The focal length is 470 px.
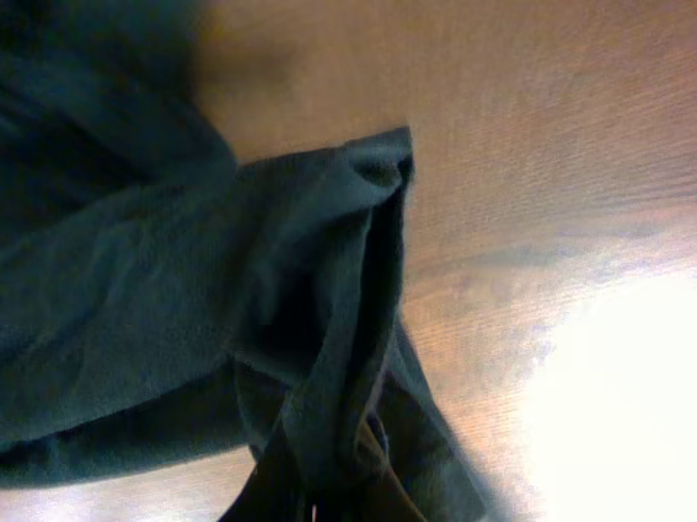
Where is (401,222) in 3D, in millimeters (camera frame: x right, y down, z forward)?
(29, -22, 267)

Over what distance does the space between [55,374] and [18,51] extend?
20.0 centimetres

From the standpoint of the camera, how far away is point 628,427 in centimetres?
27.1

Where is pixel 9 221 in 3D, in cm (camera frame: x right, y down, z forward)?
(-21.3, -2.5, 28.2)

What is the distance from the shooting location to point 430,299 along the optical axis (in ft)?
0.894

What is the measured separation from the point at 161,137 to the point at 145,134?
10 millimetres

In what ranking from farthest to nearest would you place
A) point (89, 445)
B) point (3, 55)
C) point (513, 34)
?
point (89, 445) → point (3, 55) → point (513, 34)

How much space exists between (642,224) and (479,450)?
0.155m

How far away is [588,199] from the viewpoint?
0.839 ft

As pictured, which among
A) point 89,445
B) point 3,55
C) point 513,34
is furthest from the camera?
point 89,445

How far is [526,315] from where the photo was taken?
26.8 centimetres

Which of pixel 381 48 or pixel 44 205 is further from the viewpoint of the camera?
pixel 44 205

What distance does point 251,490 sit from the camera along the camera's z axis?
6.0 cm

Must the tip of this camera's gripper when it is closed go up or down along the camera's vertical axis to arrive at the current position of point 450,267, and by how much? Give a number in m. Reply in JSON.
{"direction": "up", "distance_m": 0.031}

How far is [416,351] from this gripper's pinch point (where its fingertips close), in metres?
0.189

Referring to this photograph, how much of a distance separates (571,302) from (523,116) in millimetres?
104

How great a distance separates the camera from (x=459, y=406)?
0.280 m

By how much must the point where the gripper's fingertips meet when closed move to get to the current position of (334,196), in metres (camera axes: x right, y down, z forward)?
(-0.002, -0.070, 0.166)

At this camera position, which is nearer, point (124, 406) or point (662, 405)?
point (662, 405)

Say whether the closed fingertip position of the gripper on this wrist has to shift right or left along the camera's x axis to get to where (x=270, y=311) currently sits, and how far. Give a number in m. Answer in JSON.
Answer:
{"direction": "left", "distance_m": 0.039}

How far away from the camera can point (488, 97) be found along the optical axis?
9.99 inches

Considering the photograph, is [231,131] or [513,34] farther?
[231,131]

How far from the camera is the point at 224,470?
304 millimetres

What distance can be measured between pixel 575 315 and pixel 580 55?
5.38 inches

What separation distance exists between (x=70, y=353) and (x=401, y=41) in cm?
27.2

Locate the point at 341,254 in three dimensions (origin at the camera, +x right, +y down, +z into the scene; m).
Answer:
(-0.004, -0.004, 0.258)

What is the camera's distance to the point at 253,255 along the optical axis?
267mm
